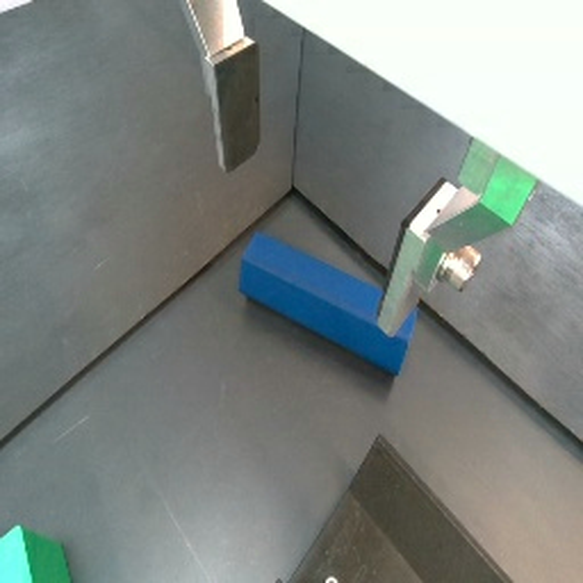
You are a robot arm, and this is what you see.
> closest to cam between the surface at (69, 304) and the surface at (511, 174)?
the surface at (511, 174)
> Where along the depth axis is the surface at (44, 96), counting from the camera (cm)?
roughly 28.4 cm
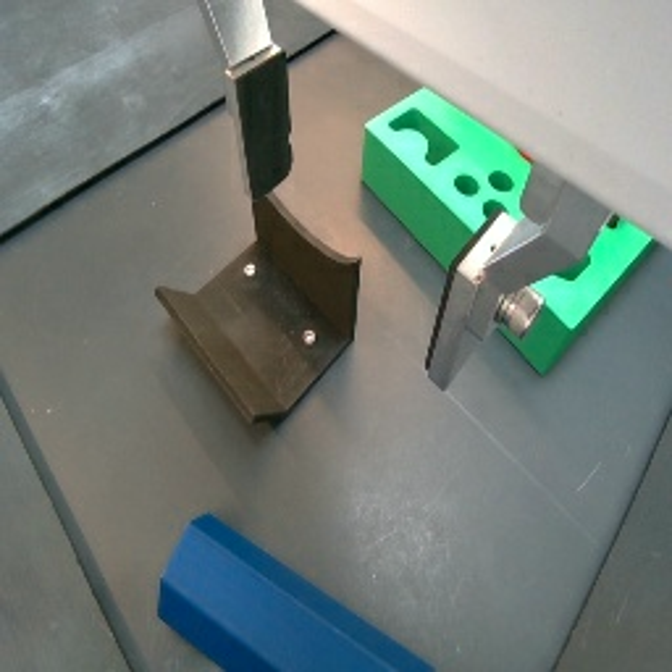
> closest to cam between the surface at (620, 308) and the surface at (148, 408)?
the surface at (148, 408)
> Where along the depth axis is the surface at (103, 649), counting from the camera (cm)?
roughly 23.1 cm
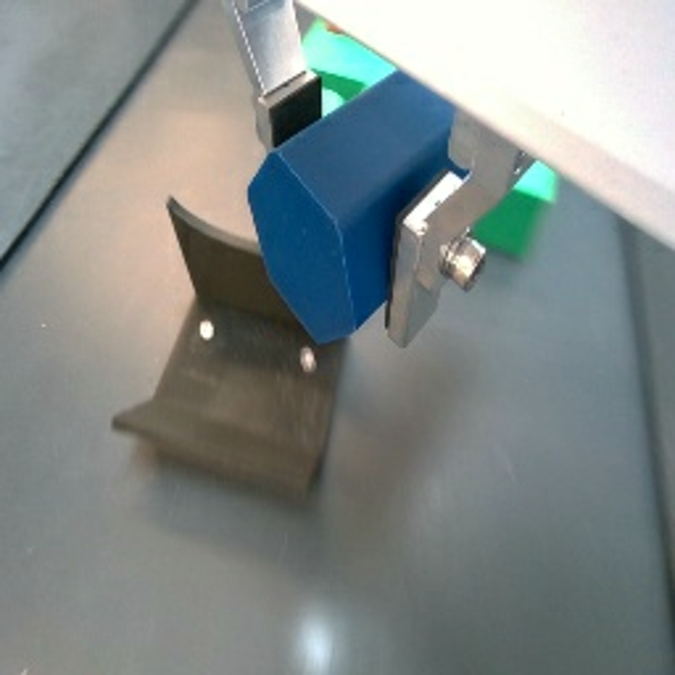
> closest to cam between the surface at (38, 489) and the surface at (320, 317)?
the surface at (320, 317)
> Where along the depth axis is the surface at (193, 46), counting from the camera (cm)?
roughly 47.8 cm
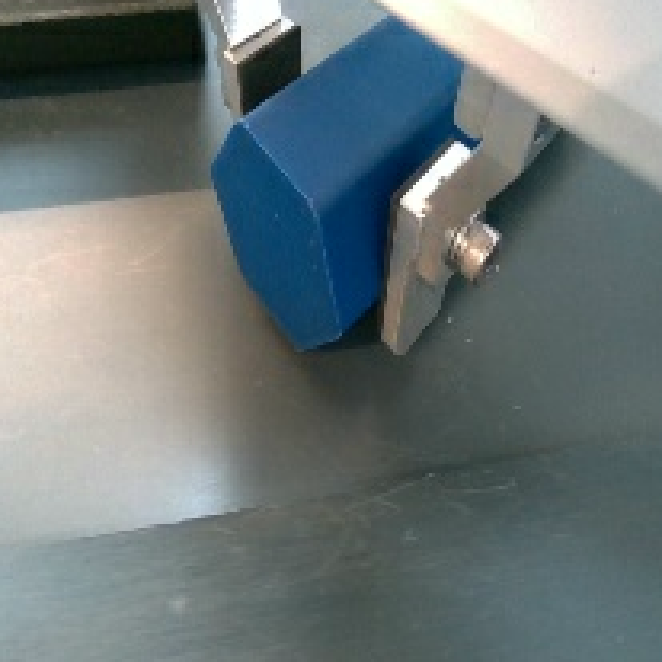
> closest to cam between the surface at (551, 490) and the surface at (164, 116)?
the surface at (551, 490)
> Where along the depth axis is the surface at (65, 212), counting from the camera (cm)?
roughly 16.6 cm
